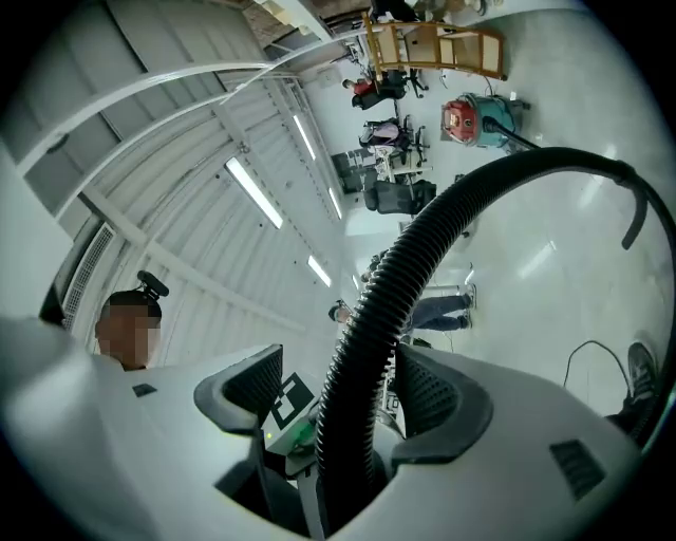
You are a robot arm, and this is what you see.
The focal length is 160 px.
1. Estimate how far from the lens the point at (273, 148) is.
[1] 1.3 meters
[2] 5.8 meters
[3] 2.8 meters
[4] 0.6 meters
[3]
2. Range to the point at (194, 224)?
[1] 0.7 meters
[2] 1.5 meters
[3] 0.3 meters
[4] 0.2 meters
[2]
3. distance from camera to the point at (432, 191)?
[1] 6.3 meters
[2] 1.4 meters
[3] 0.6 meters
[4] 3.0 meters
[2]
